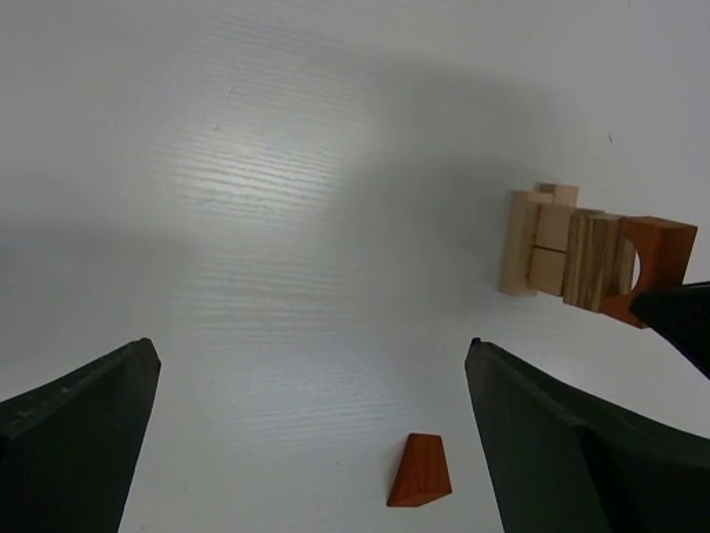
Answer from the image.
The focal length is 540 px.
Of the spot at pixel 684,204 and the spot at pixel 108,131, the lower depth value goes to the spot at pixel 108,131.
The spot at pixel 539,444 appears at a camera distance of 9.6cm.
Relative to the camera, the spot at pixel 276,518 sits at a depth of 34.9cm.
